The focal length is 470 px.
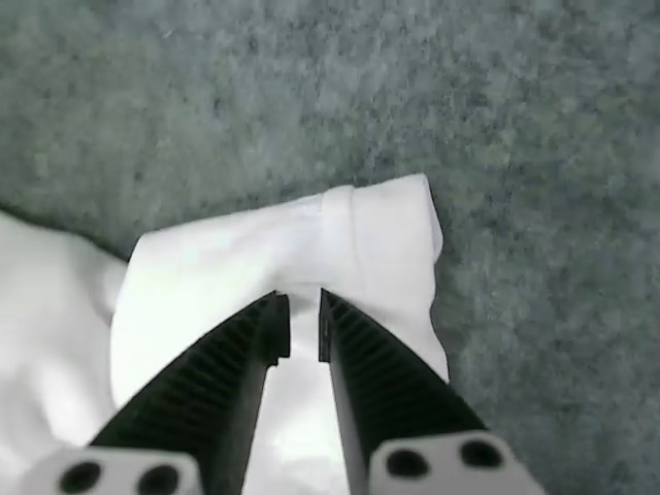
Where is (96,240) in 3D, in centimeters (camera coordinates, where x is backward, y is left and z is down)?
(-15.3, 7.4, 0.0)

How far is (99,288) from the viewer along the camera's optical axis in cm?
15.1

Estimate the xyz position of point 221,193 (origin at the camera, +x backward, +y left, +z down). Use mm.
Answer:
(-144, 32, -15)

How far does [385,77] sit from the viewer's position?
0.421 ft

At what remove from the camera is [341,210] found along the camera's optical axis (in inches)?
5.05

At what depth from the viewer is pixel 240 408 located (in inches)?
3.69

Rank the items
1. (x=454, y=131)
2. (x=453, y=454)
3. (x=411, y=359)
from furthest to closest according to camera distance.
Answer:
1. (x=454, y=131)
2. (x=411, y=359)
3. (x=453, y=454)

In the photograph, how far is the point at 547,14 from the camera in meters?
0.12

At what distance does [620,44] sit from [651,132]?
0.03 m

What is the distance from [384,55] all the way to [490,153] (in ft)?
0.14

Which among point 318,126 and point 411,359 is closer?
point 411,359

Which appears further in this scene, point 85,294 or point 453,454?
point 85,294

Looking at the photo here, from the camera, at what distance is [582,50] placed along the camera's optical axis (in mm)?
120

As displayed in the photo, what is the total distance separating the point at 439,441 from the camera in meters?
0.08

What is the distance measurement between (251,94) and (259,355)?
0.07 m

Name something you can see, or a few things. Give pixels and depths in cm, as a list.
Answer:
- white shirt (207, 279): 14.0 cm

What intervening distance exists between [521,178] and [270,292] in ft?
0.27

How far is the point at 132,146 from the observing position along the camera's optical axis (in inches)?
5.44
